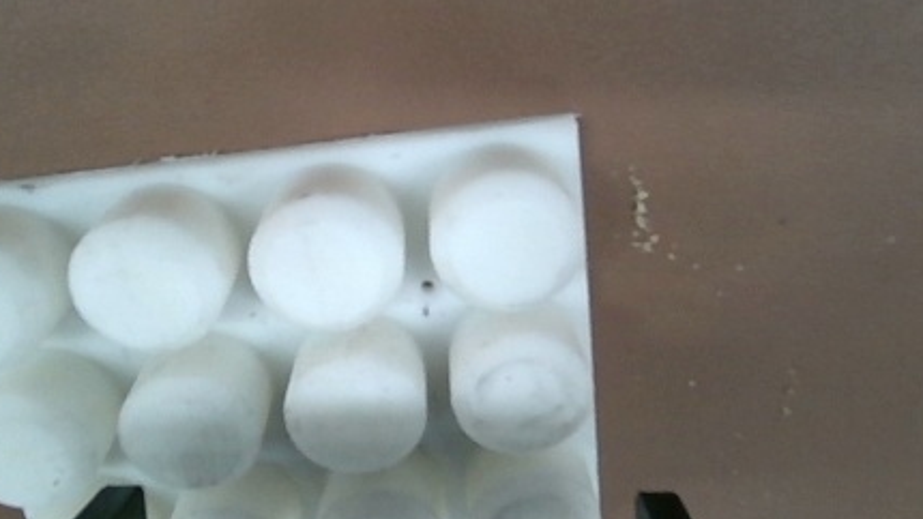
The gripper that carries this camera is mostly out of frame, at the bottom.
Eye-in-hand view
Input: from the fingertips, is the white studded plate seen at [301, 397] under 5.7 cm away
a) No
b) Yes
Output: b) Yes
